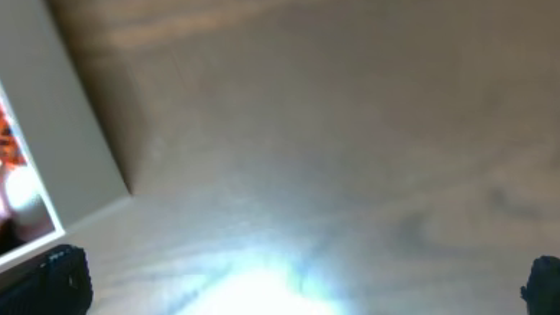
The container at x=35, y=89 is positioned to the gripper's left.
To be level with the container at x=35, y=89, the gripper must still advance 0.206 meters.
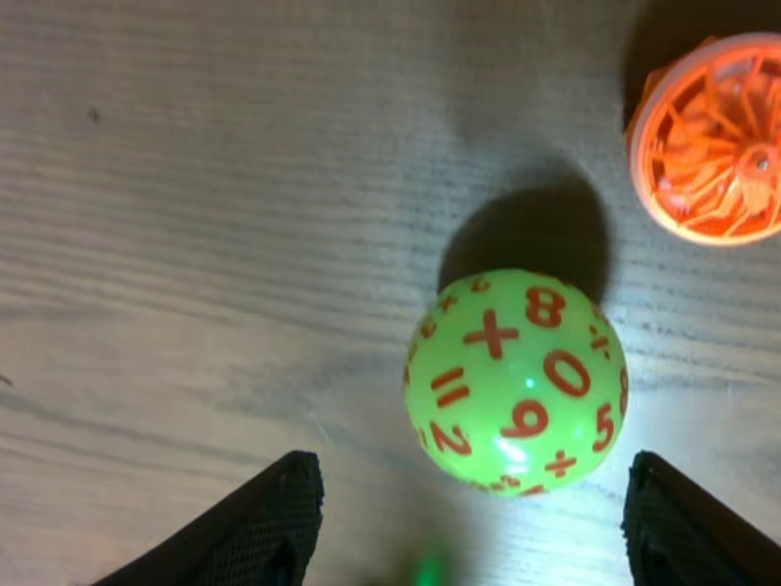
The green ball at x=518, y=383 is positioned to the gripper's right.
To be level with the orange wheel toy at x=739, y=139, the gripper must still advance 0.059 meters.
